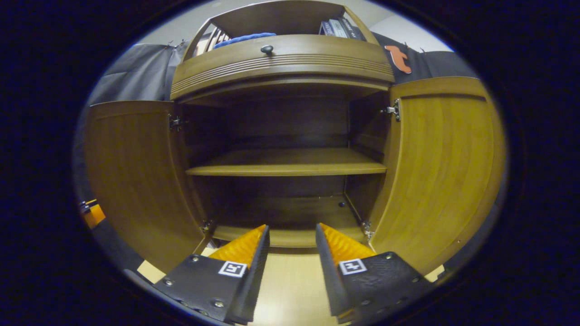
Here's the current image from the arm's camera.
(1) The spot at column 211, row 234 or the spot at column 268, row 215: which one is nearer the camera?
Solution: the spot at column 211, row 234
(2) Depth-wise, which is further back, the spot at column 165, row 163 or the spot at column 323, row 186?
Solution: the spot at column 323, row 186
(3) Depth comparison between the spot at column 249, row 256 and the spot at column 346, row 137: which is farther?
Solution: the spot at column 346, row 137
